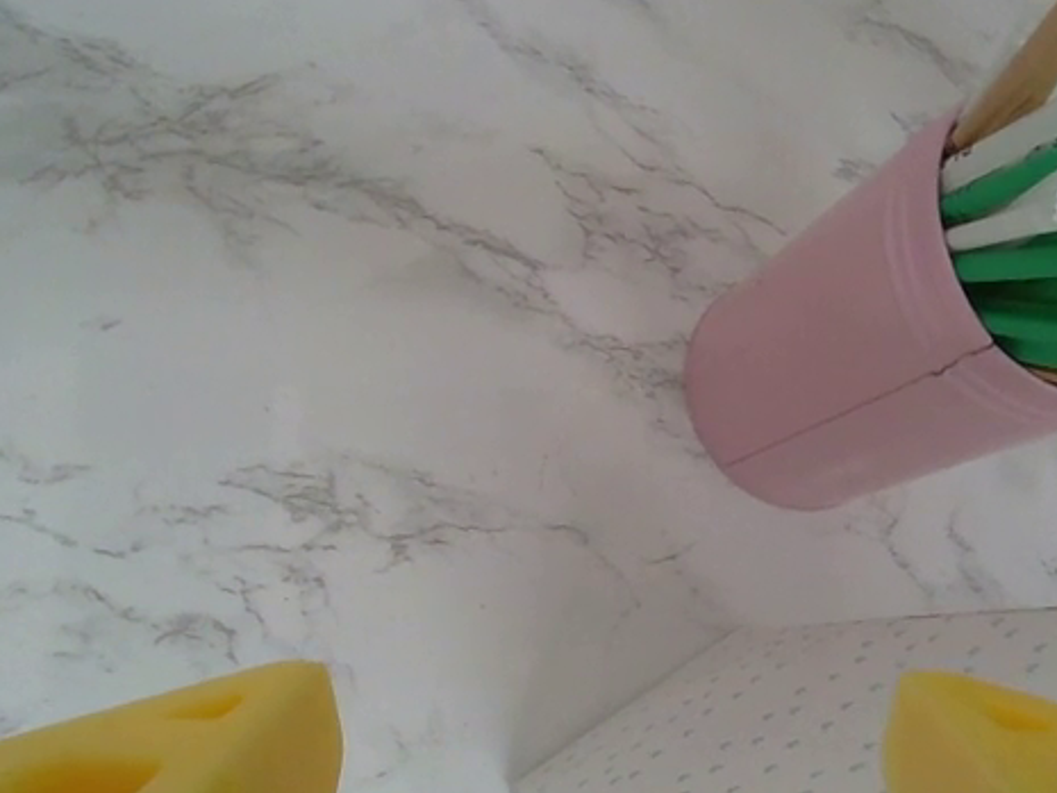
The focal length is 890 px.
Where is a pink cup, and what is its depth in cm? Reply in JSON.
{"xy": [860, 385], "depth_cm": 27.5}
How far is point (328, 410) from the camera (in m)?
0.320
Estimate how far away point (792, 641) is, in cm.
30.2
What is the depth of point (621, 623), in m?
0.339
